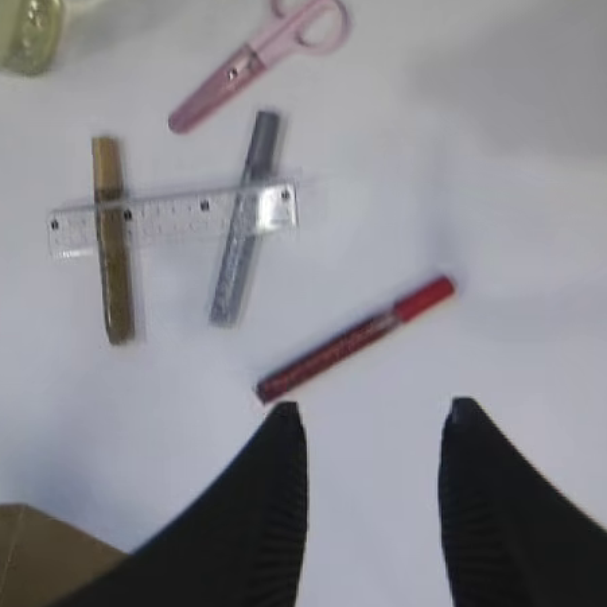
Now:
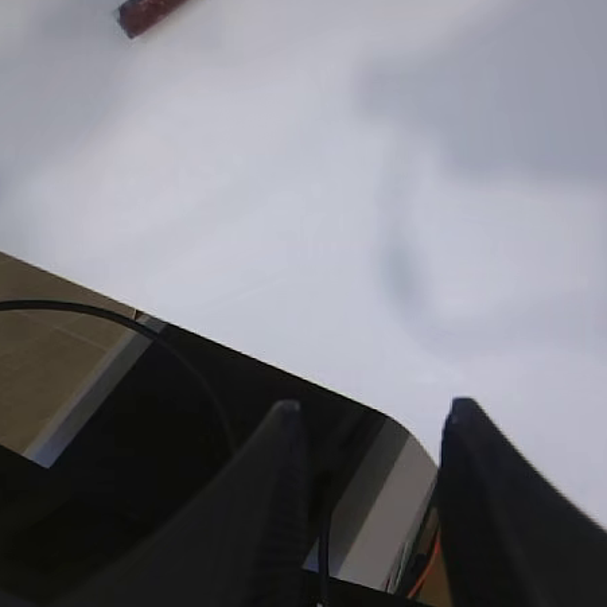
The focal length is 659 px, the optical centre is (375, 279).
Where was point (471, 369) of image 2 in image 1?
out of view
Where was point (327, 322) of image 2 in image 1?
out of view
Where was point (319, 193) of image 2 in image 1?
[420, 541]
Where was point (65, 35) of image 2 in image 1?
[210, 398]
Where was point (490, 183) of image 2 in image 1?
hidden
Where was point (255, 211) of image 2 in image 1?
[364, 552]
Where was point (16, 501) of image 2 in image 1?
out of view
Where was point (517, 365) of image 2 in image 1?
out of view
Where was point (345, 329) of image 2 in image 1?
out of view
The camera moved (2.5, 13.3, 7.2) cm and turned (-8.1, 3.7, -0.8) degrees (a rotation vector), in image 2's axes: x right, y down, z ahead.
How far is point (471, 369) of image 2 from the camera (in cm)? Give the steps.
Match in image 1: out of view, so can't triangulate
Depth: about 31.2 cm
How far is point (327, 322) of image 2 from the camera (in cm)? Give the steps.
Match in image 1: out of view, so can't triangulate
Depth: about 32.3 cm
